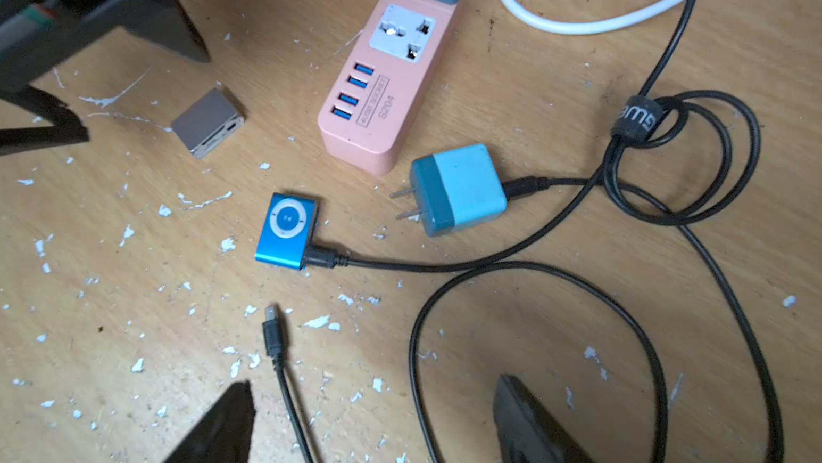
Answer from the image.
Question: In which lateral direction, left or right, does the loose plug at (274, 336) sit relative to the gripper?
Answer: Confirmed: left.

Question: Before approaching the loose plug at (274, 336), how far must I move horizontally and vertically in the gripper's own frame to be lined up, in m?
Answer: The sideways and vertical offset from the gripper's axis to the loose plug at (274, 336) is 0.051 metres to the left and 0.066 metres down.

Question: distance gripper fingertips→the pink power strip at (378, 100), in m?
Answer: The fingertips are 0.157 metres from the pink power strip at (378, 100).

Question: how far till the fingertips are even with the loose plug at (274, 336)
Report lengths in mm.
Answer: 82 millimetres.

